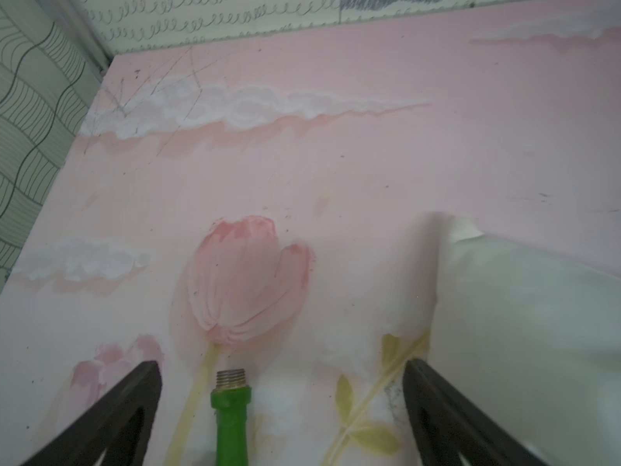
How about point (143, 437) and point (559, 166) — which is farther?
point (559, 166)

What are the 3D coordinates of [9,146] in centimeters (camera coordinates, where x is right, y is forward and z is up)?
(-37.0, 27.9, 10.0)

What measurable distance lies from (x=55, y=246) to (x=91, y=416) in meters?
0.278

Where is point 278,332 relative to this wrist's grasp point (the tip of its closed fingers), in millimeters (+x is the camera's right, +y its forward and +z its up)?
(-15, 108, -24)

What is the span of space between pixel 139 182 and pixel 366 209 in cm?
24.3

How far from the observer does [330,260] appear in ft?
0.735

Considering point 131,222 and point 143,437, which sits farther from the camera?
point 131,222

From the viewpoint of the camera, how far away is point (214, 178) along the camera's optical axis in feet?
0.873

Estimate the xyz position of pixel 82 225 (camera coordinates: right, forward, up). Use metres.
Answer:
(-0.243, 0.254, 0.008)

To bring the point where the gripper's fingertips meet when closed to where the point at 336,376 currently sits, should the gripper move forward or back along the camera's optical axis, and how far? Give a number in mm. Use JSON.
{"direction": "forward", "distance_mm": 95}

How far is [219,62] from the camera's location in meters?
0.343

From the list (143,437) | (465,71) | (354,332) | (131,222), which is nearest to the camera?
(143,437)

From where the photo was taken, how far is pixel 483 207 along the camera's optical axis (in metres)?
0.235

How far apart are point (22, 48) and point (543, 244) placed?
60.0cm

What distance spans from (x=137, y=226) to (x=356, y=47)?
325 mm

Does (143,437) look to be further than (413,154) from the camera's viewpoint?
No

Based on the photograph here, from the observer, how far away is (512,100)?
278mm

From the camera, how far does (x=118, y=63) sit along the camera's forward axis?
0.365m

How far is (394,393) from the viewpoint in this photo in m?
0.185

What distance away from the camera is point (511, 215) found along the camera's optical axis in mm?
231

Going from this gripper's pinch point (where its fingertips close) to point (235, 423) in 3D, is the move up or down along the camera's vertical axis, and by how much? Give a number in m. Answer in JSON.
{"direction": "down", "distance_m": 0.065}

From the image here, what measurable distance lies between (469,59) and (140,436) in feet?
1.313

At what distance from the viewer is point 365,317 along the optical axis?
205 mm

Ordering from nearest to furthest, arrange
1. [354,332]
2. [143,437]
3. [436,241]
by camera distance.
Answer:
[143,437], [354,332], [436,241]

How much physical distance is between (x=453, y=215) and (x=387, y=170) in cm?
6.6

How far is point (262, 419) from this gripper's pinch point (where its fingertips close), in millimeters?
114

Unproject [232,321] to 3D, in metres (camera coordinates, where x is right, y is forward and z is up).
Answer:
(-0.064, 0.208, -0.067)
